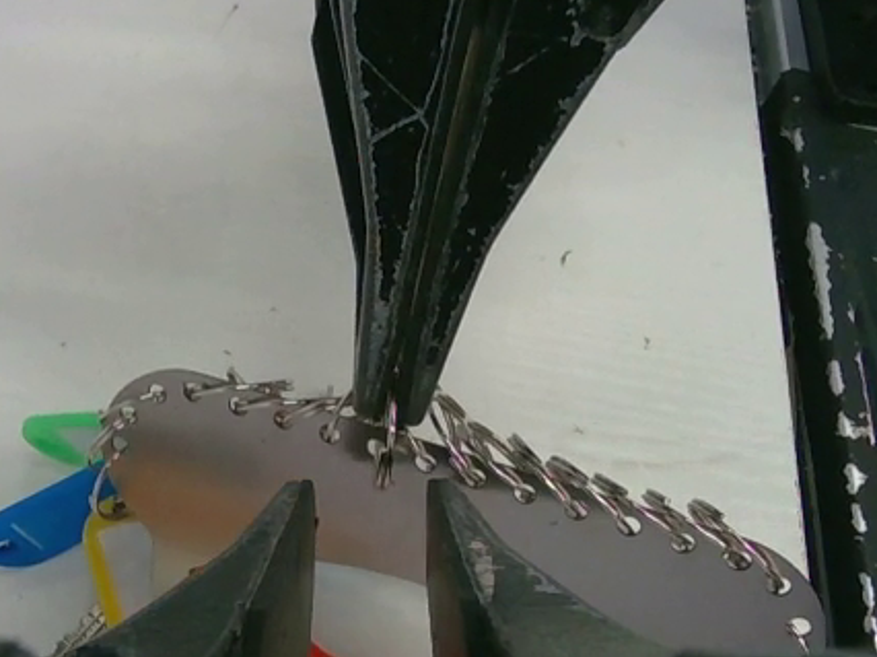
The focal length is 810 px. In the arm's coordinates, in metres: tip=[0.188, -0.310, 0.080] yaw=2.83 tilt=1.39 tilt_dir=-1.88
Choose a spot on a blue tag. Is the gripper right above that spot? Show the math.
Blue tag: pixel (42, 526)
Spot straight below the gripper: (369, 514)
Gap right in the picture: about -0.086 m
Gap up in the picture: about 0.014 m
Picture right, in the arm's axes = (cos(yaw), sin(yaw)) = (cos(2.83), sin(2.83)) = (-0.952, 0.307)
Picture up, in the arm's axes = (-sin(yaw), cos(yaw)) = (-0.307, -0.952)
Move = gap right * picture right + gap up * picture up = -0.086 * (-0.952, 0.307) + 0.014 * (-0.307, -0.952) = (0.078, -0.040) m
Goal = tip + move = (0.188, -0.310) + (0.078, -0.040) = (0.266, -0.350) m
Length of the move = sqrt(0.078^2 + (-0.040)^2) = 0.088 m
Lined up (within 0.02 m)? 0.088 >= 0.02, so no
